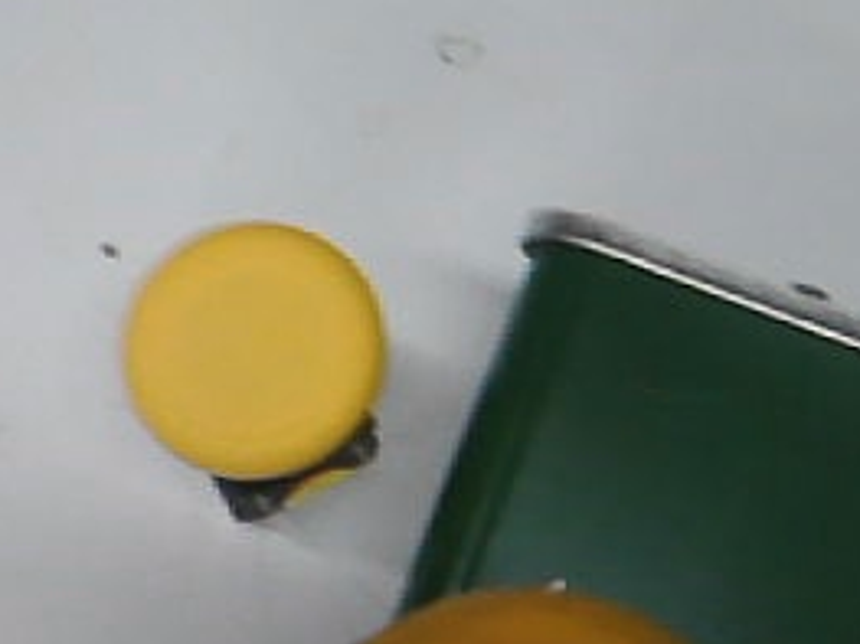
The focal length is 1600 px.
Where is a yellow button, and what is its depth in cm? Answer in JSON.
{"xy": [256, 348], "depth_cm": 23.5}
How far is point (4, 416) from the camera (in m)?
0.300
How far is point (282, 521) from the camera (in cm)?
30.3
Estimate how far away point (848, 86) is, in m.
0.329
